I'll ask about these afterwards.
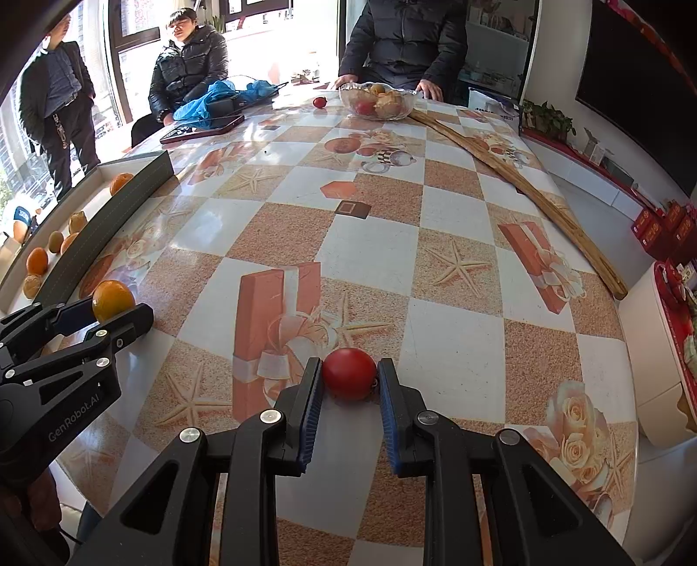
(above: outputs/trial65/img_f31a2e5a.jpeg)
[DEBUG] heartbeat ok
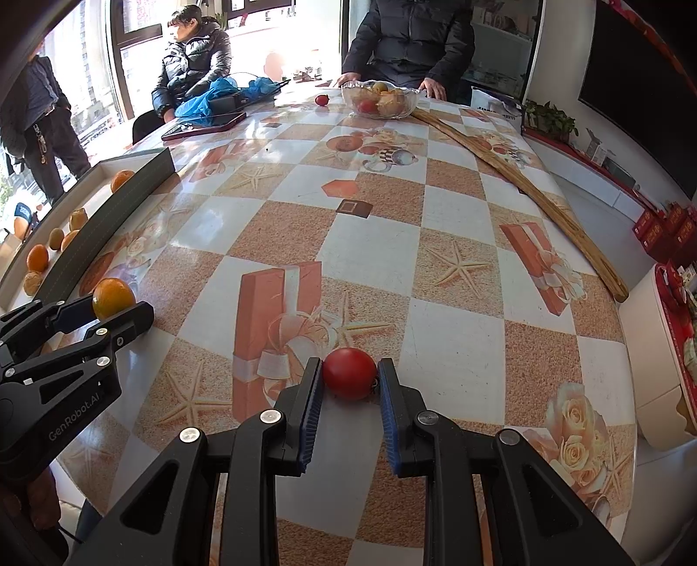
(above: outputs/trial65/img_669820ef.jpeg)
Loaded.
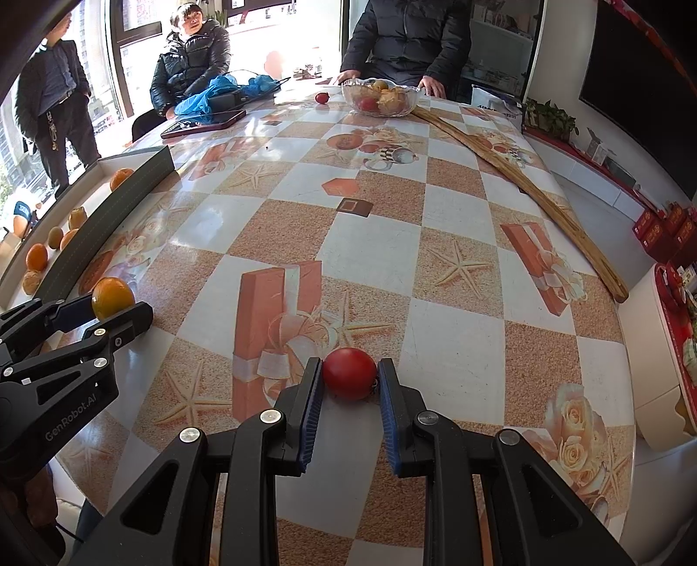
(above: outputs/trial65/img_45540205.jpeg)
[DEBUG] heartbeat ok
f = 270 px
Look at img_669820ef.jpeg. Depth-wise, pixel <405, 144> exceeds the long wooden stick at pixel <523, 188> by 5.3 cm.
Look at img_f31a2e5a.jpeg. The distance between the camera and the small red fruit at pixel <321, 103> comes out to 37.7 cm.
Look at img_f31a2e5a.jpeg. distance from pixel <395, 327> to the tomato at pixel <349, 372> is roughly 4.5 cm
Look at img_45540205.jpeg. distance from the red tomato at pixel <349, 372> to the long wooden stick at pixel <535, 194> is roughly 26.5 cm
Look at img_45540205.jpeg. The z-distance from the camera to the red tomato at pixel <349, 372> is 11.0 cm.
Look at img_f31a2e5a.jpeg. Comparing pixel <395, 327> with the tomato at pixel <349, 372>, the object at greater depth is pixel <395, 327>.
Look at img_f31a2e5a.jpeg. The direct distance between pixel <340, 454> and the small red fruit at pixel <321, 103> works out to 49.3 cm.
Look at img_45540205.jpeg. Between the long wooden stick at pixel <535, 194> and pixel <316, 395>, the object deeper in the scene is the long wooden stick at pixel <535, 194>.
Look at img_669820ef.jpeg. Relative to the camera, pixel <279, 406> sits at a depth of 9.0 cm.
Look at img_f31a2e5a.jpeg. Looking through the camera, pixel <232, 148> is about 28.1 cm away.
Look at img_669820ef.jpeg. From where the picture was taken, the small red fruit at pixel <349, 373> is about 11.0 cm away.
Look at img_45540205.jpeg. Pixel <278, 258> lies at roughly 16.8 cm from the camera.
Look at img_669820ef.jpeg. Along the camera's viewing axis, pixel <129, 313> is 11.5 cm out.
